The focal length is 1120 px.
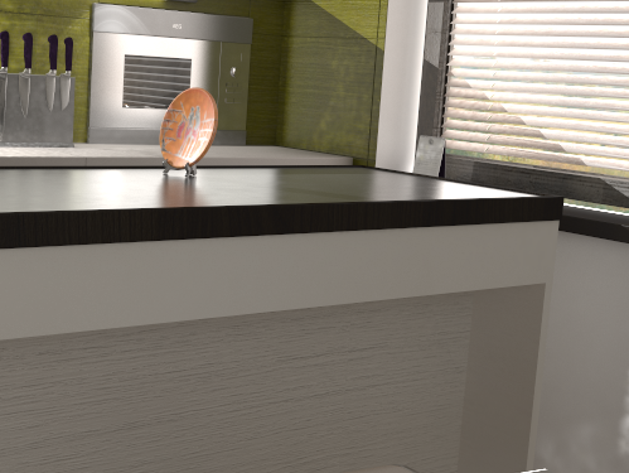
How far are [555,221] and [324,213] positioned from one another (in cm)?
69

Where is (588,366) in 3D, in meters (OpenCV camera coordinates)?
(0.78, 0.37, 3.25)

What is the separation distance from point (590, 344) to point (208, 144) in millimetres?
1421

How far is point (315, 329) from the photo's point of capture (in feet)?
7.82

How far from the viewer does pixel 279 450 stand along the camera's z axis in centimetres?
237

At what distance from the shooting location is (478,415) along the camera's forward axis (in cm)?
270

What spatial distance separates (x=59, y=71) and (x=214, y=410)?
1.79m

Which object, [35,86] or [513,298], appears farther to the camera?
[35,86]

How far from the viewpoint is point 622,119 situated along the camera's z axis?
132 inches

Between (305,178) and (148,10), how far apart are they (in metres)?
1.51

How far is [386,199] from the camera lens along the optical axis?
7.35 ft

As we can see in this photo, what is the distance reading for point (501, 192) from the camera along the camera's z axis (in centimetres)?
256

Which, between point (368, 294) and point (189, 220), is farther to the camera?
point (368, 294)

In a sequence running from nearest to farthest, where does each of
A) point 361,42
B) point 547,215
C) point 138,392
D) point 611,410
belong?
1. point 138,392
2. point 547,215
3. point 611,410
4. point 361,42

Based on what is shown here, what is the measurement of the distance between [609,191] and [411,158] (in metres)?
0.84

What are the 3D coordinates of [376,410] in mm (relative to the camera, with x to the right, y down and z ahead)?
(139, 395, 2542)

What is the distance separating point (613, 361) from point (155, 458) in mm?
1536

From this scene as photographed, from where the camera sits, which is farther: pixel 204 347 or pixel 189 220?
pixel 204 347

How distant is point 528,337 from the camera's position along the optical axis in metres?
2.58

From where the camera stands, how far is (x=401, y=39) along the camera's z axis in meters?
3.87

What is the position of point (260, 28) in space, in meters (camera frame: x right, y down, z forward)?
(-0.20, -0.77, 4.16)

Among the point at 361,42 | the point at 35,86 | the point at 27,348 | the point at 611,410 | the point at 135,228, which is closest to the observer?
the point at 135,228

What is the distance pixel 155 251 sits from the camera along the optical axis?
1842 mm
